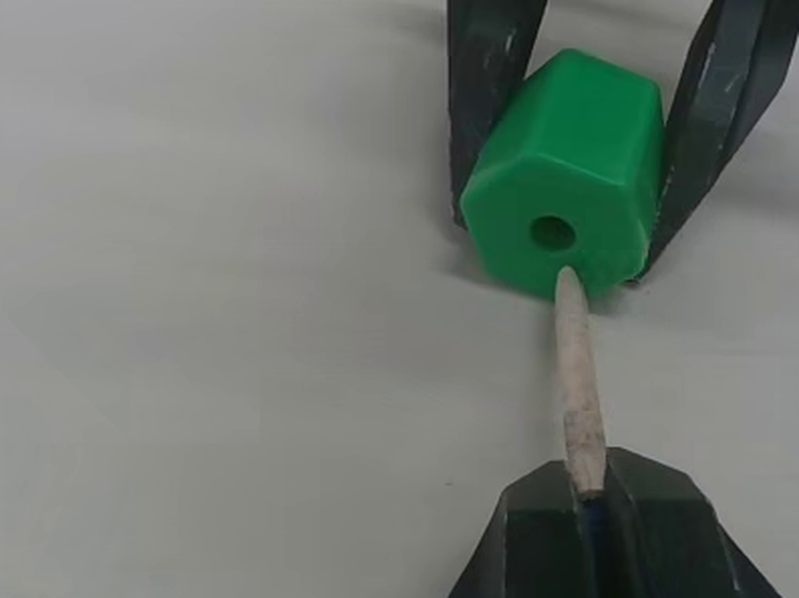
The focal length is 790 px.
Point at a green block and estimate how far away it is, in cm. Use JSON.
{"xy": [560, 194], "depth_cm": 11.8}
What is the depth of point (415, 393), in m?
0.123
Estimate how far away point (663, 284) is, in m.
0.147
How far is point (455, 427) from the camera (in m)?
0.119
